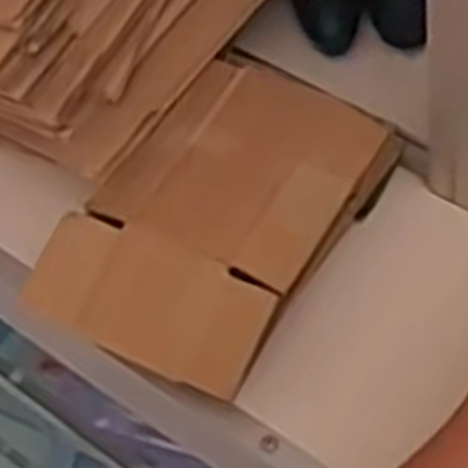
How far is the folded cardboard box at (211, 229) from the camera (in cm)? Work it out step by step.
Edges: (303, 84), (116, 353)
Actual size ≈ 13.8 cm
Size in the image = √((303 - 116)² + (353 - 84)²) = 328 px
Focal length ≈ 1160 px
Distance from the camera = focal length · actual size / size in the image = 1160 · 13.8 / 328 = 48.8 cm
